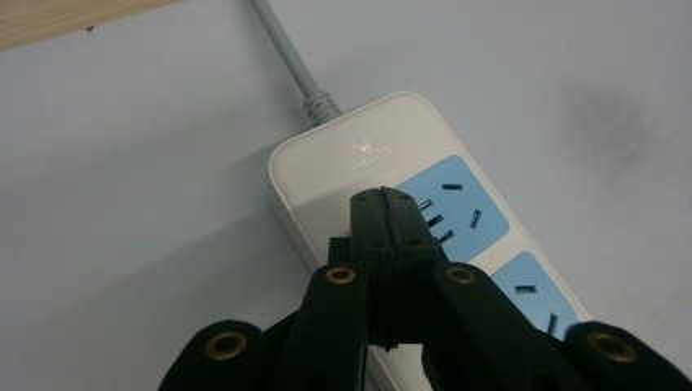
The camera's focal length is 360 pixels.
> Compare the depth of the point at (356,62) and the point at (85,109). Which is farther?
point at (356,62)
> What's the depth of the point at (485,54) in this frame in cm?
19.1
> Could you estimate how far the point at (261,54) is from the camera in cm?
16.5
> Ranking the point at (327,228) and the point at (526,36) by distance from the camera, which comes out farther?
point at (526,36)
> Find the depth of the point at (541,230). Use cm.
16.1
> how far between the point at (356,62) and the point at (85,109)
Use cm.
11.9
